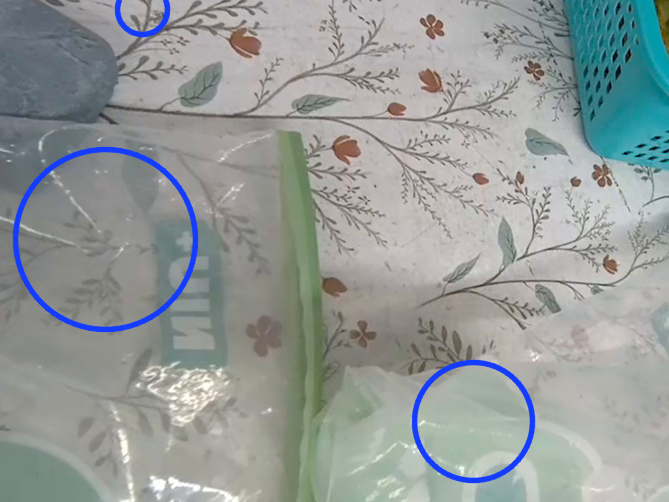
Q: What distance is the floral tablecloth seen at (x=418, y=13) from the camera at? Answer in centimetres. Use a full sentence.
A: Along the camera's viewing axis, the floral tablecloth seen at (x=418, y=13) is 37.2 centimeters out.
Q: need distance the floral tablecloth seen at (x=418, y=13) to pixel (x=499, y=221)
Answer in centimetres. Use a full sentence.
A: Measured in 3D, the distance from the floral tablecloth seen at (x=418, y=13) to pixel (x=499, y=221) is 13.5 centimeters.
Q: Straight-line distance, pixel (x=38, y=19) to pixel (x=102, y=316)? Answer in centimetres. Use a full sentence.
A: Measured in 3D, the distance from pixel (x=38, y=19) to pixel (x=102, y=316) is 11.8 centimeters.
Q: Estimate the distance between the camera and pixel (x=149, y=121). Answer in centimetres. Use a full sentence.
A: The distance from the camera to pixel (x=149, y=121) comes out to 31.5 centimeters.
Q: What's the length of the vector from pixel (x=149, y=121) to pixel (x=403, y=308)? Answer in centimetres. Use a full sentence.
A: The vector from pixel (x=149, y=121) to pixel (x=403, y=308) has a length of 14.4 centimeters.
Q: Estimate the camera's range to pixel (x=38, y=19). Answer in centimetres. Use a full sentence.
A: The photo places pixel (x=38, y=19) at a depth of 28.8 centimeters.
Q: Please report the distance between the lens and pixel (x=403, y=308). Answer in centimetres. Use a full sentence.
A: In this image, the depth of pixel (x=403, y=308) is roughly 30.1 centimeters.
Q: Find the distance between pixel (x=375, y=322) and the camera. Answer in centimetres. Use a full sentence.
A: From where the picture was taken, pixel (x=375, y=322) is about 29.6 centimeters away.
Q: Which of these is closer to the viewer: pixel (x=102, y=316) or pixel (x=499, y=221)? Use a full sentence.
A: In the comparison between pixel (x=102, y=316) and pixel (x=499, y=221), the closer to the camera is pixel (x=102, y=316).
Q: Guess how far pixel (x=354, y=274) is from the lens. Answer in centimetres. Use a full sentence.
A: From where the picture was taken, pixel (x=354, y=274) is about 30.4 centimeters away.
